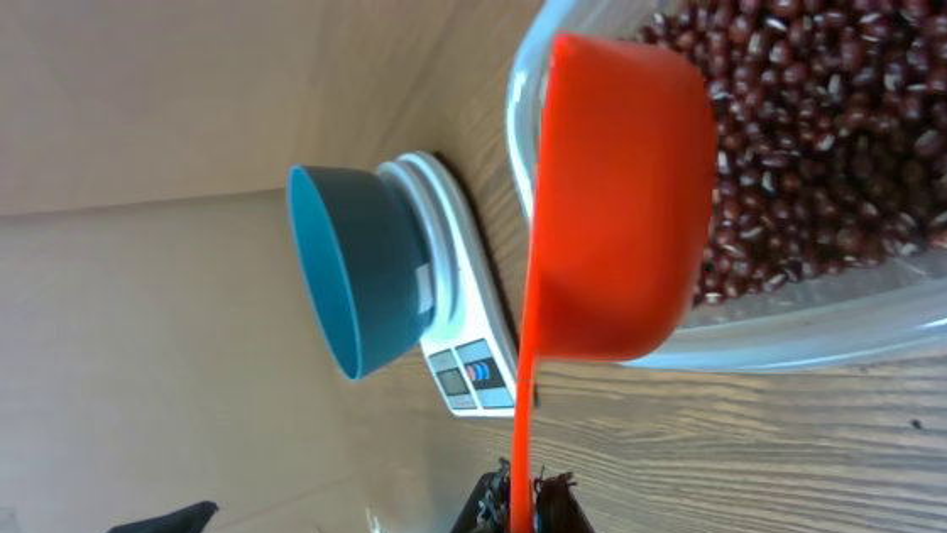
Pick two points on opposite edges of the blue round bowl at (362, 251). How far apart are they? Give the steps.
Actual size: about 14.0 cm
Opposite edges: (338, 168), (393, 360)
Size in the image = sqrt((393 - 338)^2 + (360 - 168)^2) = 200 px
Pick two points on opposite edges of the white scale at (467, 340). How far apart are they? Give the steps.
Actual size: about 21.5 cm
Opposite edges: (403, 154), (492, 417)
Size in the image = sqrt((492 - 403)^2 + (417 - 154)^2) = 278 px
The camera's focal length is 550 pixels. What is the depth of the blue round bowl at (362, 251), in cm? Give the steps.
Distance = focal length * actual size / size in the image = 550 * 14.0 / 200 = 38.5 cm
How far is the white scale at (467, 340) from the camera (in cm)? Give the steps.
Distance = focal length * actual size / size in the image = 550 * 21.5 / 278 = 42.5 cm
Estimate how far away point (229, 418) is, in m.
1.031
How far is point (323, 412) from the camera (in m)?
1.130
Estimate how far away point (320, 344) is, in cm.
114.0
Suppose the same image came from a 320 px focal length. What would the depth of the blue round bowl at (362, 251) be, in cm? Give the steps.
Distance = focal length * actual size / size in the image = 320 * 14.0 / 200 = 22.4 cm
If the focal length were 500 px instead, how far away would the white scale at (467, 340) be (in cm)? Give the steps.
Distance = focal length * actual size / size in the image = 500 * 21.5 / 278 = 38.7 cm
